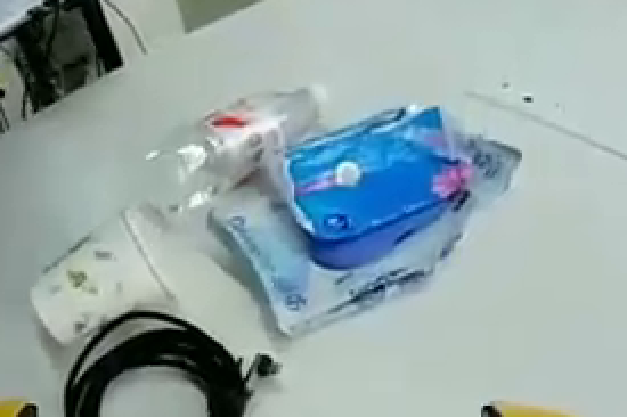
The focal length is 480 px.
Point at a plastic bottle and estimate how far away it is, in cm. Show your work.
Pixel: (215, 151)
Edge pixels: (214, 112), (252, 172)
Apparent span = sqrt((252 - 214)**2 + (172 - 112)**2) = 71 px
Physical span ~ 5.6 cm
Depth = focal length * physical span / apparent span = 480 * 5.6 / 71 = 37.9 cm
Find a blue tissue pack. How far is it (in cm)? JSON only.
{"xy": [413, 222], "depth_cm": 31.1}
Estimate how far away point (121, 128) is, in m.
0.530
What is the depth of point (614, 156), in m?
0.323
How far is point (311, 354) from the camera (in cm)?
26.5
